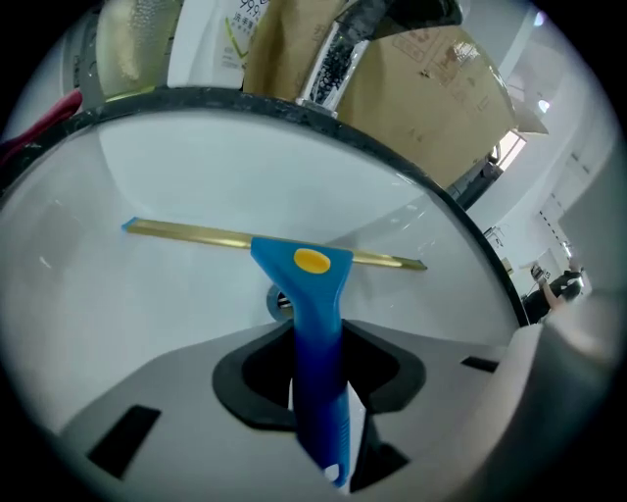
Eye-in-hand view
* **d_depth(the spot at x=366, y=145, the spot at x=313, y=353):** 3.2 cm.
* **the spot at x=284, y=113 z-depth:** 8.1 cm.
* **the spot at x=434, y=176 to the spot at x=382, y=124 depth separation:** 10.3 cm.
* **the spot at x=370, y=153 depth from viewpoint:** 12.2 cm.
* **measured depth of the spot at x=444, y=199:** 18.2 cm.
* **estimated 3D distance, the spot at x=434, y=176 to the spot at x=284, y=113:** 38.6 cm.
